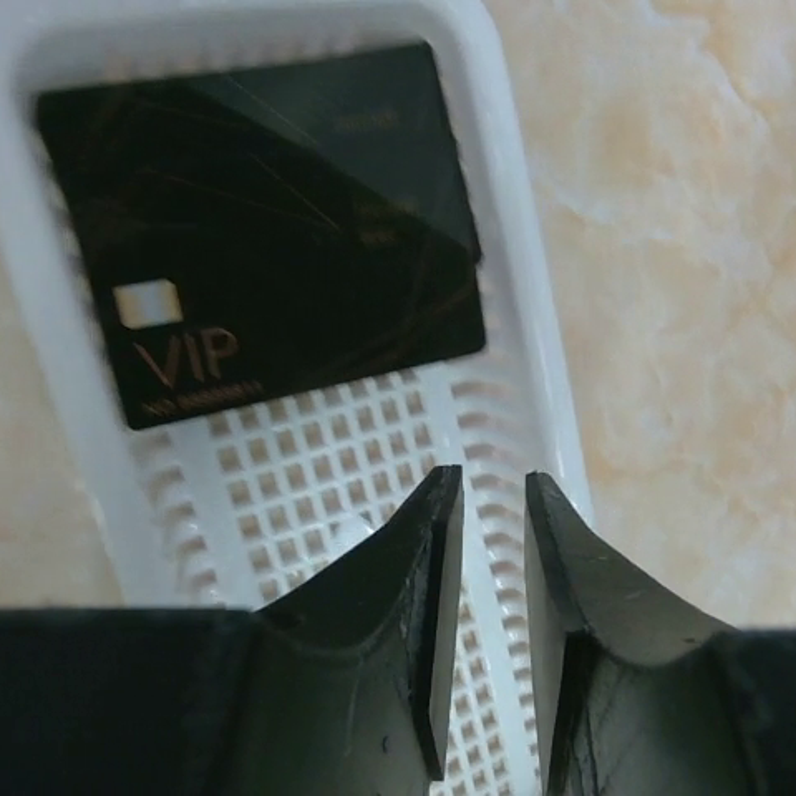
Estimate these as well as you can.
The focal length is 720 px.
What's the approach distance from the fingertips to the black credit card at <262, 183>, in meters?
Close to 0.055 meters.
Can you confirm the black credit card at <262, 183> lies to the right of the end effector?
No.
